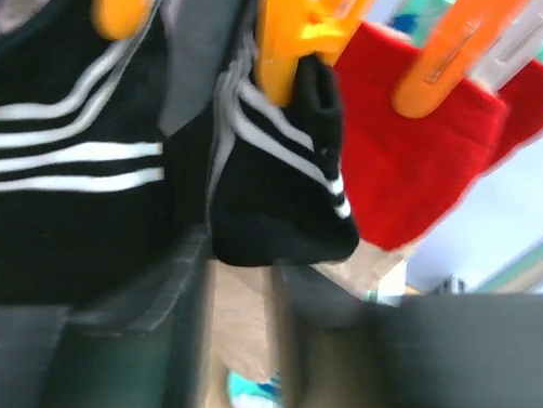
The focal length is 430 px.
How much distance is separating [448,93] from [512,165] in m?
0.407

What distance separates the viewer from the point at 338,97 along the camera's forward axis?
0.101 meters

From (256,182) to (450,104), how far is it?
0.078 metres

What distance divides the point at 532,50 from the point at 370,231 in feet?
0.324

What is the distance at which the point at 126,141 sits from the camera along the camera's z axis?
5.18 inches

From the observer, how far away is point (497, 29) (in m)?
0.131

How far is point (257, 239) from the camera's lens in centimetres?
12.5

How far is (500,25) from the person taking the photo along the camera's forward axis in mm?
130

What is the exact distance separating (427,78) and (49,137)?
4.76 inches

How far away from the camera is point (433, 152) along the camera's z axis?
0.161 metres

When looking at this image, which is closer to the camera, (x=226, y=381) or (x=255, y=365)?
(x=255, y=365)

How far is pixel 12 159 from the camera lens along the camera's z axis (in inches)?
4.66

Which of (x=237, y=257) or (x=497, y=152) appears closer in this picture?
(x=237, y=257)

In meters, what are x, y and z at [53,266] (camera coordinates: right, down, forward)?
(-0.078, 0.022, 0.148)

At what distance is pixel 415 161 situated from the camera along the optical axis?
165 mm

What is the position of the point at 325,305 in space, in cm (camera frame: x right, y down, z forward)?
(1.0, 1.9, 8.3)

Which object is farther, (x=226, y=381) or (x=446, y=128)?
(x=226, y=381)

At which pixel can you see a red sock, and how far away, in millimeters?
(420, 165), 165 millimeters
